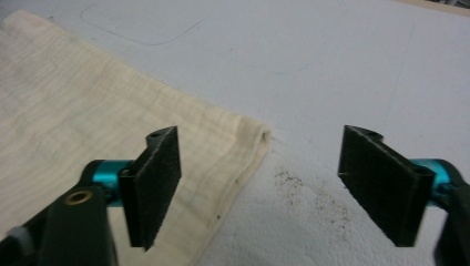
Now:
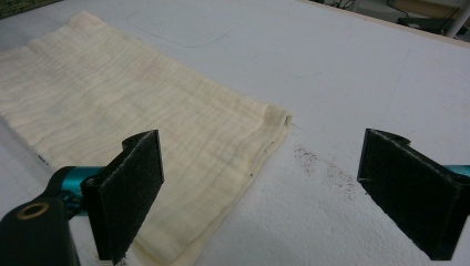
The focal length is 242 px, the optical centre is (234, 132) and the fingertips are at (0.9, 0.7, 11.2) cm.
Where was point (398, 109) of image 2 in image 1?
[402, 107]
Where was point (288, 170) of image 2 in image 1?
[267, 203]
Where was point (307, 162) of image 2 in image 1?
[291, 190]
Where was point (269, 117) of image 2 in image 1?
[242, 134]
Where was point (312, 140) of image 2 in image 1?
[296, 158]
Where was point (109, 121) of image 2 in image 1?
[44, 154]
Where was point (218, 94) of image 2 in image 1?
[180, 107]
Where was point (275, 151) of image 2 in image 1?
[250, 178]
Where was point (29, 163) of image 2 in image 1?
out of view
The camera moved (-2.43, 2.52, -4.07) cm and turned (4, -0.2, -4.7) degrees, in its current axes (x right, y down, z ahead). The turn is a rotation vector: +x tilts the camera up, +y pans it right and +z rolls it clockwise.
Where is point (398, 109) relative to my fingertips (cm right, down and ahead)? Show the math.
In image 1: (402, 107)
Lens distortion: small
With the camera's turn undone = (402, 107) rotated by (-4, 0.2, 4.7) degrees = (404, 138)
Disparity in y = 138 − 109 = 29 px
Pixels from centre = 138 − 132 = 6 px
Depth = (focal length × move down − pixels from centre × move ahead) / disparity = (242 × 2.52 − 6 × (-4.07)) / 29 = (609.84 − (-24.42)) / 29 = 634.26 / 29 = 21.9 cm
Right of the camera ≈ 15.0 cm
Down from the camera ≈ -2.1 cm
Offset = (right, down, depth) − fingertips = (15.0, -2.1, 21.9) − (0.9, 0.7, 11.2) = (14.1, -2.8, 10.7) cm
If I closed now, would that point be between the fingertips? no
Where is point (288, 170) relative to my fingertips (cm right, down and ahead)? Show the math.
In image 1: (267, 203)
Lens distortion: small
With the camera's turn undone = (267, 203) rotated by (-4, 0.2, 4.7) degrees = (262, 224)
Disparity in y = 224 − 170 = 54 px
Pixels from centre = 224 − 132 = 92 px
Depth = (focal length × move down − pixels from centre × move ahead) / disparity = (242 × 2.52 − 92 × (-4.07)) / 54 = (609.84 − (-374.44)) / 54 = 984.28 / 54 = 18.2 cm
Right of the camera = (x − centre x) × depth / focal length = (288 − 234) × 18.2 / 242 = 4.1 cm
Down from the camera = (y − centre y) × depth / focal length = (170 − 132) × 18.2 / 242 = 2.9 cm
Offset = (right, down, depth) − fingertips = (4.1, 2.9, 18.2) − (0.9, 0.7, 11.2) = (3.2, 2.2, 7.0) cm
If I closed now, would that point be between the fingertips? no
